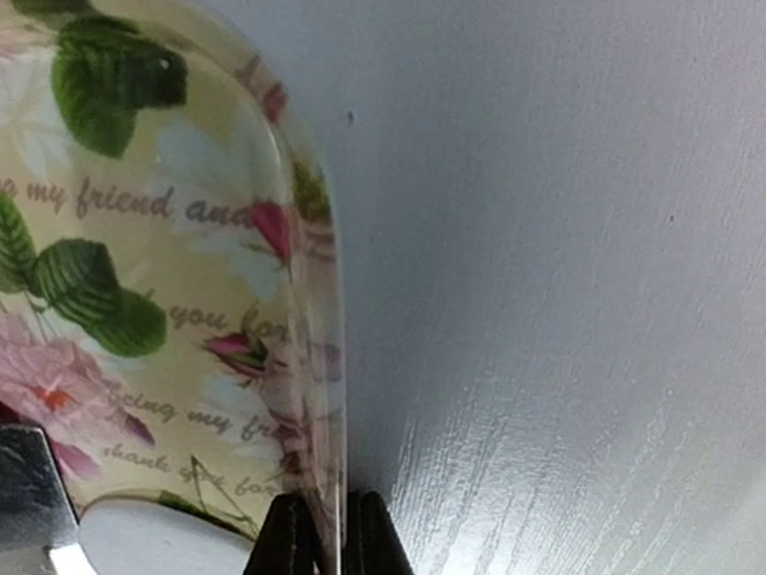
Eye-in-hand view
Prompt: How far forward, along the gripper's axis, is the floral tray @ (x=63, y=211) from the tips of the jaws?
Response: 0.9 cm.

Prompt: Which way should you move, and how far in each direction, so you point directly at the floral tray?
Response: Left: 4.1 cm, then up: 5.3 cm.

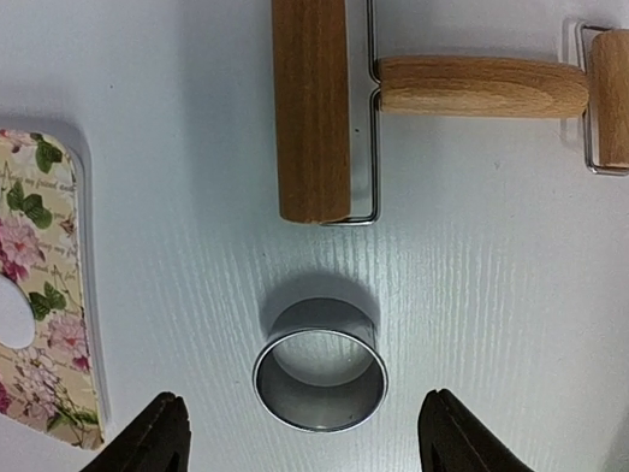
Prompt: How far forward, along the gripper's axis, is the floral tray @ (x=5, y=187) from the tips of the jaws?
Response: 12.2 cm.

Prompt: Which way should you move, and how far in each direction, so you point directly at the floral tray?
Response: Left: 18.0 cm, then up: 0.7 cm.

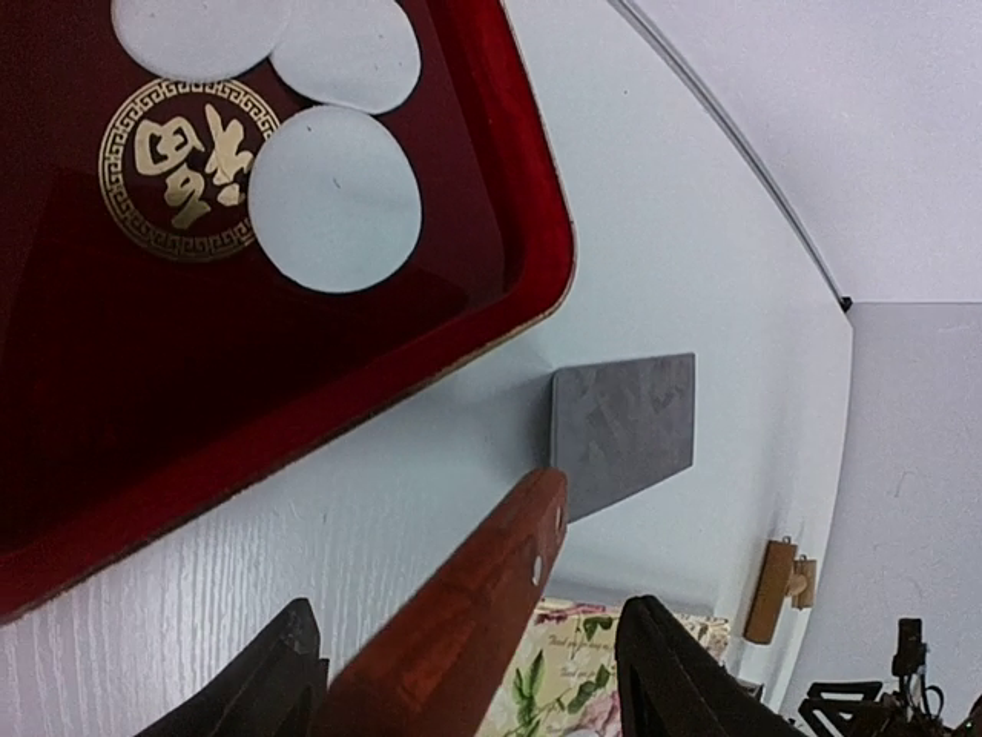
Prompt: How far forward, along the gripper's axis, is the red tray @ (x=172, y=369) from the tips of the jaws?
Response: 4.6 cm.

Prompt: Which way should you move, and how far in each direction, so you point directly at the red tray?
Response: Left: 8.1 cm, then up: 3.3 cm.

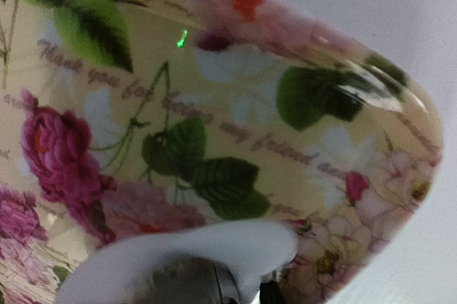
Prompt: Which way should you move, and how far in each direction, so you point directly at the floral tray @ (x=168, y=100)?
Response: Left: 2.1 cm, then up: 7.0 cm.

